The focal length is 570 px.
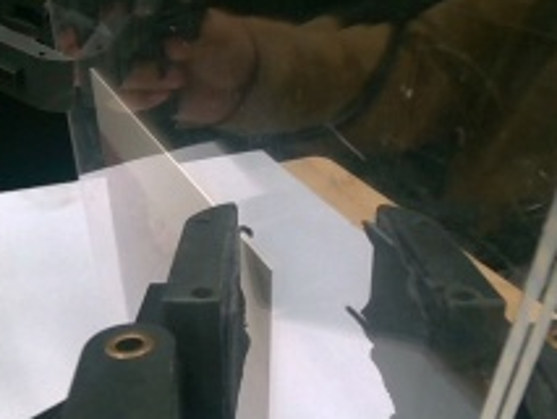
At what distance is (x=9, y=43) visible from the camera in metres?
0.218

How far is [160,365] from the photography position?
0.064 m

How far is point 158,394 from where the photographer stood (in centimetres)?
6.0

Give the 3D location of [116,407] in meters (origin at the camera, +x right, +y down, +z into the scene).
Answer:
(-0.017, 0.021, 0.058)

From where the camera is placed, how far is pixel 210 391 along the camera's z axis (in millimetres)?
76

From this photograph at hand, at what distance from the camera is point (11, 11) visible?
0.866 feet

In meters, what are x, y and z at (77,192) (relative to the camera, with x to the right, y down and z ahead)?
(-0.217, -0.018, 0.606)

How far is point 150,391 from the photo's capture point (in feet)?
0.199

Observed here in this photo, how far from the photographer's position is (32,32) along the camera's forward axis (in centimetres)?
26.6

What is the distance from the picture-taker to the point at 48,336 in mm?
415

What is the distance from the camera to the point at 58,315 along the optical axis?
1.432 feet
